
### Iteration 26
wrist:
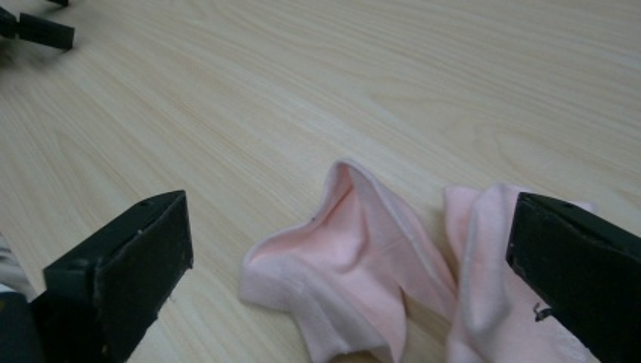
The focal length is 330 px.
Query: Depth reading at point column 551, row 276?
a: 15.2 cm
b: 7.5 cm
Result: b

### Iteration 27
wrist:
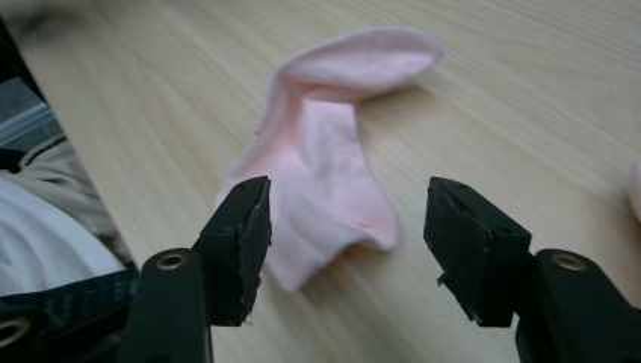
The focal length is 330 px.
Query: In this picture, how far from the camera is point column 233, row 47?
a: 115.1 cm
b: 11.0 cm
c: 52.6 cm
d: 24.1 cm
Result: d
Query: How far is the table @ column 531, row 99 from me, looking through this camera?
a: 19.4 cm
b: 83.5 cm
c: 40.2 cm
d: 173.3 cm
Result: a
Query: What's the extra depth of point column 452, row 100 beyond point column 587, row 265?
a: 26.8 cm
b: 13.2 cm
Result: b
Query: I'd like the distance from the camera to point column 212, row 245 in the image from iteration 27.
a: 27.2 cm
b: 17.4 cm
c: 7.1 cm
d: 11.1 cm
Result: c

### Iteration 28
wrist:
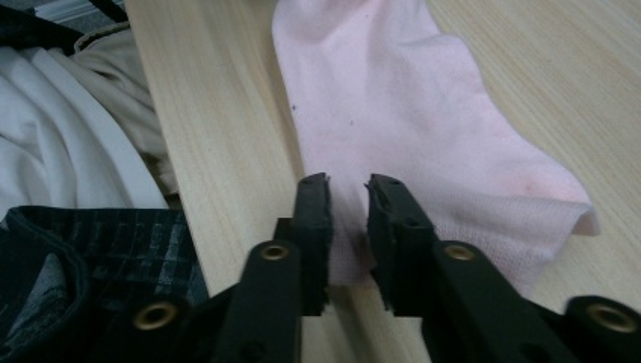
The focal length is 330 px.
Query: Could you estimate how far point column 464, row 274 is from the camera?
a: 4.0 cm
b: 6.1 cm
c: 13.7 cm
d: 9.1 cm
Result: b
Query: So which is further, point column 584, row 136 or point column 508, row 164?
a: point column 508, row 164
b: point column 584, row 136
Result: b

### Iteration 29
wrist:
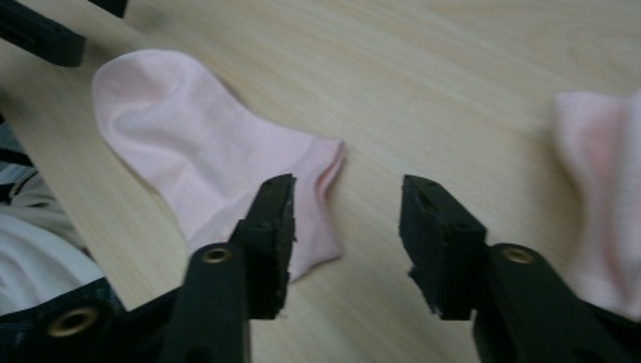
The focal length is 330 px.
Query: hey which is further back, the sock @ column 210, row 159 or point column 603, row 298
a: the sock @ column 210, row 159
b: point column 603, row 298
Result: a
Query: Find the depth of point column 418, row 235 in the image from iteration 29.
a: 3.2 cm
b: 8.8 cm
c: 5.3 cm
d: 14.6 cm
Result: b
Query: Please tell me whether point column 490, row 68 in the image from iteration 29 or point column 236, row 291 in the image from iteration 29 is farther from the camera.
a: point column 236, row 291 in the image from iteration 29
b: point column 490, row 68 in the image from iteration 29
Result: b
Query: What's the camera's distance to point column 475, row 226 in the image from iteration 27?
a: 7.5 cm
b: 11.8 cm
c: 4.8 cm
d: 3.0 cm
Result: a
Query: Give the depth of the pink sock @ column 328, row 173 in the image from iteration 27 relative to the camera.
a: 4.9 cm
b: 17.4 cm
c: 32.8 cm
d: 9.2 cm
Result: b
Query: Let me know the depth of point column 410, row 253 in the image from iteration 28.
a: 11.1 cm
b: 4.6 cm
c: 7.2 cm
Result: c
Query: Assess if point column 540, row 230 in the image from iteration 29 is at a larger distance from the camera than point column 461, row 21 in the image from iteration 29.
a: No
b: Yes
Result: a
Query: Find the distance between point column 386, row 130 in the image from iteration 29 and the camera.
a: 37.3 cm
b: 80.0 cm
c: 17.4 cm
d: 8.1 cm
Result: c
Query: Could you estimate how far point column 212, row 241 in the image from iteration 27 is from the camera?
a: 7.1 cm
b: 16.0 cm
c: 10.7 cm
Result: a
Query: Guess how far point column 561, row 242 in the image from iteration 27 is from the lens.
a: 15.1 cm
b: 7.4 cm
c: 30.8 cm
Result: a
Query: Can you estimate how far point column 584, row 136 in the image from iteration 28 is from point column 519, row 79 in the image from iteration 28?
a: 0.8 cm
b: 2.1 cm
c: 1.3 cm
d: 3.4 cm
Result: d
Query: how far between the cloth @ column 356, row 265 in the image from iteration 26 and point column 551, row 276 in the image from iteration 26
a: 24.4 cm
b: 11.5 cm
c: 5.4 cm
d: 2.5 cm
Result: b
